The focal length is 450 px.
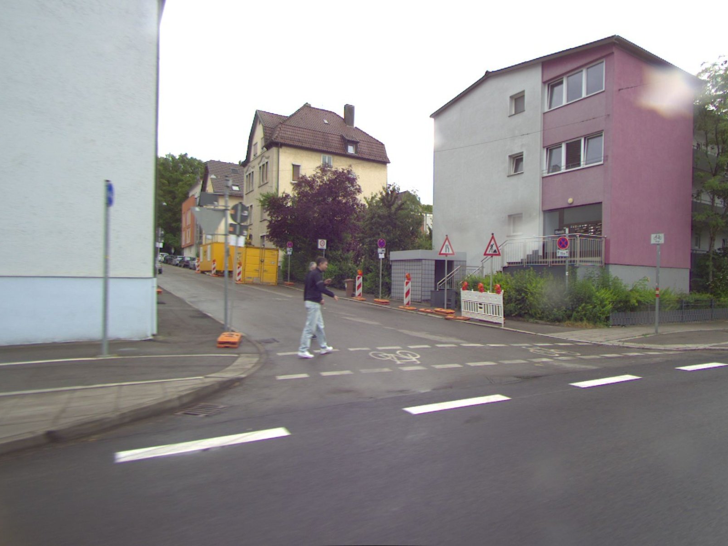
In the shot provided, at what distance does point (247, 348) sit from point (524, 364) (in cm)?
545

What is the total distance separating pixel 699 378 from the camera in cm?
673

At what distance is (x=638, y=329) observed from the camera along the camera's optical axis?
13.1 m

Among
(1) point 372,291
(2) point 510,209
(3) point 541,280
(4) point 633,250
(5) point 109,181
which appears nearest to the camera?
(5) point 109,181

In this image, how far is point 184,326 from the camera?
11.5 meters

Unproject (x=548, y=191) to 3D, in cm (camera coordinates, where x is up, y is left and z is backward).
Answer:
(334, -784, -1881)

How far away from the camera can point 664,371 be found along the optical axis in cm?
729

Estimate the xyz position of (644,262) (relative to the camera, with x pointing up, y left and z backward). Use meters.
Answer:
(0.40, -11.43, -17.93)

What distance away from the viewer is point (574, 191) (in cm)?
1774

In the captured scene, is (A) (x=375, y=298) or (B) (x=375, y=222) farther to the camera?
(B) (x=375, y=222)

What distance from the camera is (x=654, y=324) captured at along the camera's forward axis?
14115 mm

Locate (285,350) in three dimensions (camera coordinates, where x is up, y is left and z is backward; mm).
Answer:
(-1515, 1577, -9148)

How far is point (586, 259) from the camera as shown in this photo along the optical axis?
53.5 ft

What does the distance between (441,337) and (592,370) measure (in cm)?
401

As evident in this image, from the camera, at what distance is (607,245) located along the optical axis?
54.5 ft

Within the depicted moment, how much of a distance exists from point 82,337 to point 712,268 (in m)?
24.9

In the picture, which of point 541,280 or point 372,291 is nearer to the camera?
point 541,280

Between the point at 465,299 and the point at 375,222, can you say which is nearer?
the point at 465,299

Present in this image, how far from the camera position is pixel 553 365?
7.84 m

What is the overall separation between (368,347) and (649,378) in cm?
497

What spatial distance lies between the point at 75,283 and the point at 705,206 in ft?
91.6

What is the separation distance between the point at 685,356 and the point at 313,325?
7269 mm

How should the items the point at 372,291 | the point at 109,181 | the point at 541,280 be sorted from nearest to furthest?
the point at 109,181, the point at 541,280, the point at 372,291
